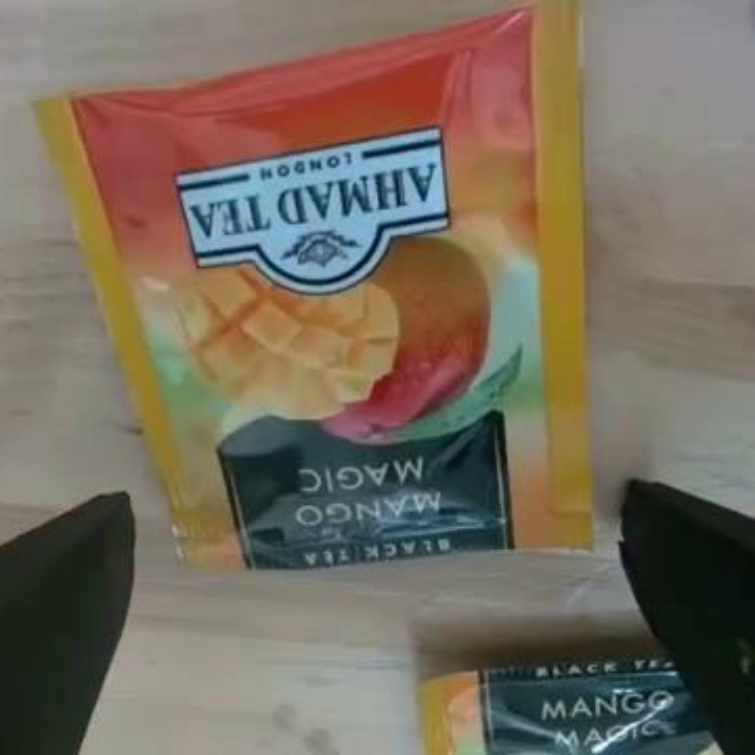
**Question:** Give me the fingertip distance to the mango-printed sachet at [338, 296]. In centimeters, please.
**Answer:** approximately 4 cm

